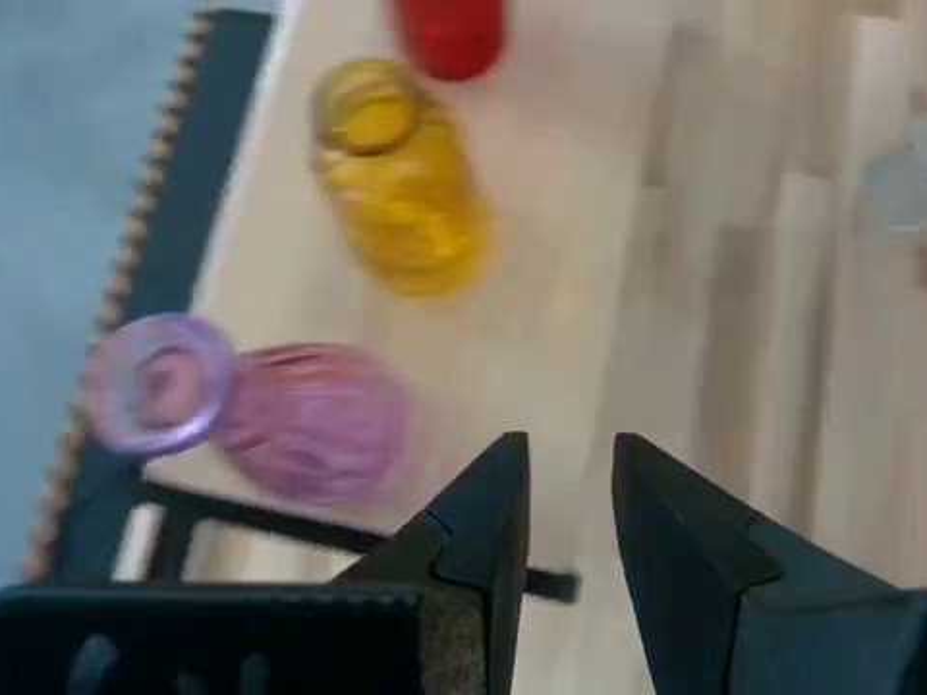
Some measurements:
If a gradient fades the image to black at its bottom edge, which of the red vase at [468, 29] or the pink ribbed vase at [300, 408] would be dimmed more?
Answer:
the pink ribbed vase
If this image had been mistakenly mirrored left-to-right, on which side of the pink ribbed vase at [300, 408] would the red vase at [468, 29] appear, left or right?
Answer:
left
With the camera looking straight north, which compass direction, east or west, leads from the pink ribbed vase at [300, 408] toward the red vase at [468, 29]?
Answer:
east
